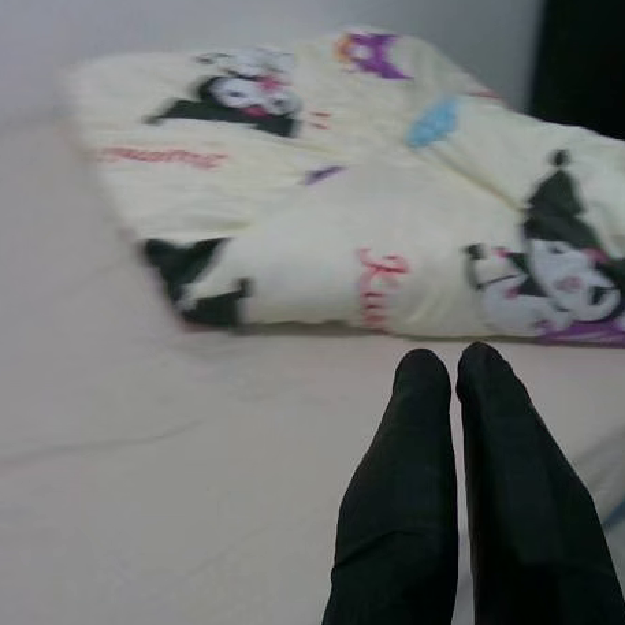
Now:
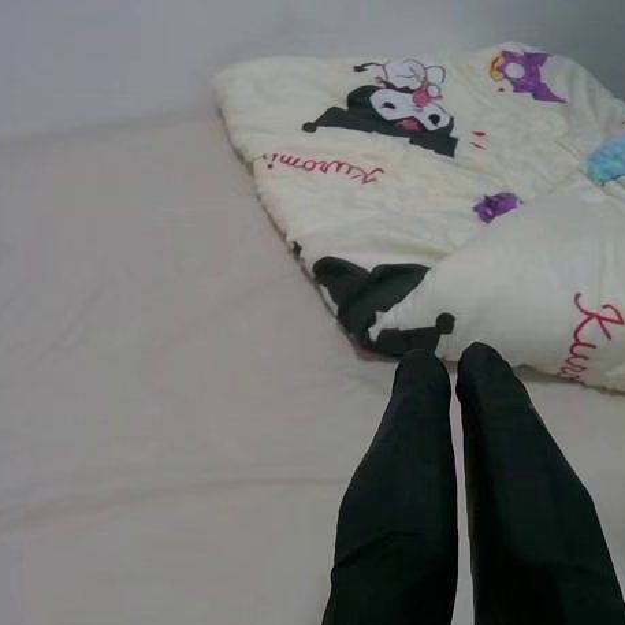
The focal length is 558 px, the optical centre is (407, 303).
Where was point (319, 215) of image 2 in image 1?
[151, 201]
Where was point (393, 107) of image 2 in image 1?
[240, 96]
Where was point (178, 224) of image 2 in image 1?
[19, 223]
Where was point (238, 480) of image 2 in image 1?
[51, 448]
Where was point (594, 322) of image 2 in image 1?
[381, 273]
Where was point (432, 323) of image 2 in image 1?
[237, 288]
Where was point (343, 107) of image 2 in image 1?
[192, 99]
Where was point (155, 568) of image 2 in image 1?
out of view
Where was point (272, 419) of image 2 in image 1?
[91, 391]
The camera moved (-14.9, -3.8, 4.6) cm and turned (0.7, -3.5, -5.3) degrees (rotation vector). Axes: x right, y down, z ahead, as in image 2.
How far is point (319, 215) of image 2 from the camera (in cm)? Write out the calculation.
Same point in image 1: (151, 201)
Lens distortion: small
With the camera's turn undone = (151, 201) rotated by (-0.7, 3.5, 5.3) degrees = (201, 189)
Shift in x = 201 - 319 = -118 px
Pixels from centre = 201 - 407 = -206 px
Depth = (focal length * move right - pixels from centre * move ahead) / shift = (558 * (-14.9) - (-206) * 4.6) / (-118) = (-8314.2 - (-947.6)) / (-118) = -7366.6 / (-118) = 62.4 cm
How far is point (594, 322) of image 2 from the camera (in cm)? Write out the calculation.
Same point in image 1: (381, 273)
Lens distortion: small
With the camera's turn undone = (381, 273) rotated by (-0.7, 3.5, 5.3) degrees = (418, 279)
Shift in x = 418 - 594 = -176 px
Pixels from centre = 418 - 407 = 11 px
Depth = (focal length * move right - pixels from centre * move ahead) / shift = (558 * (-14.9) - 11 * 4.6) / (-176) = (-8314.2 - 50.6) / (-176) = -8364.8 / (-176) = 47.5 cm
